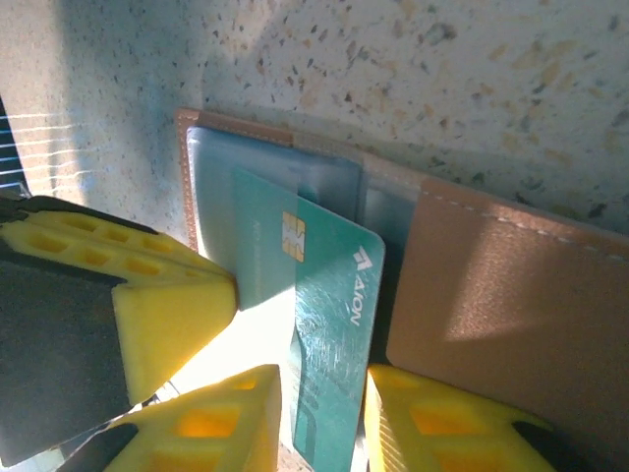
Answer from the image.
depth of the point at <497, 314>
2.7 inches
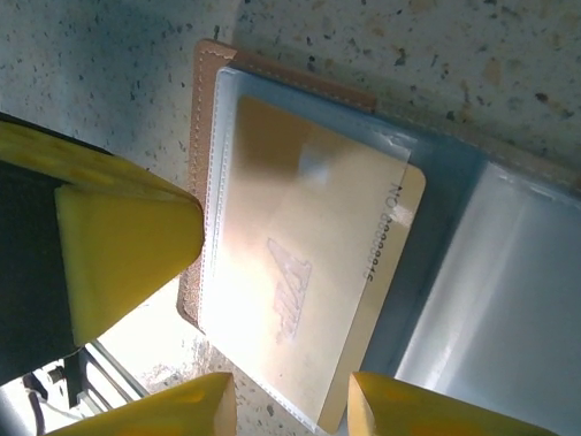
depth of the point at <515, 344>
3.5 inches
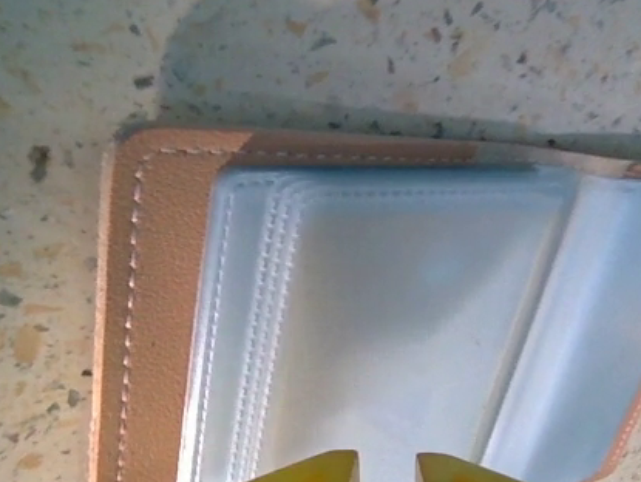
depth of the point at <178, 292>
3.2 inches
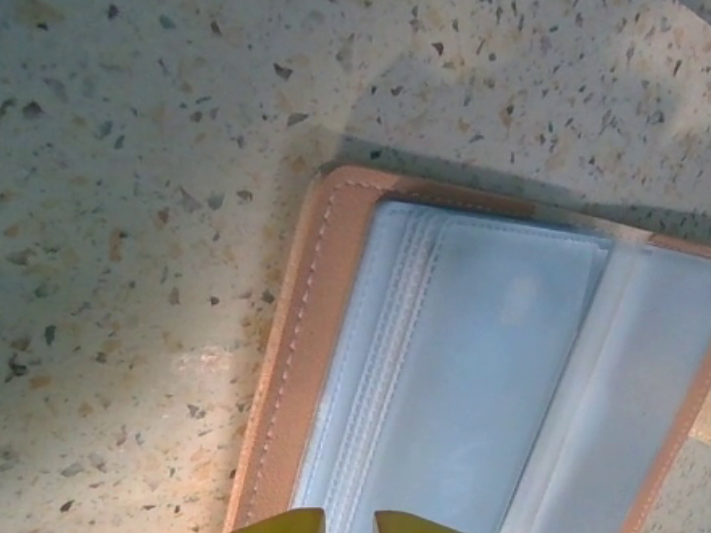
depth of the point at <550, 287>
5.2 inches
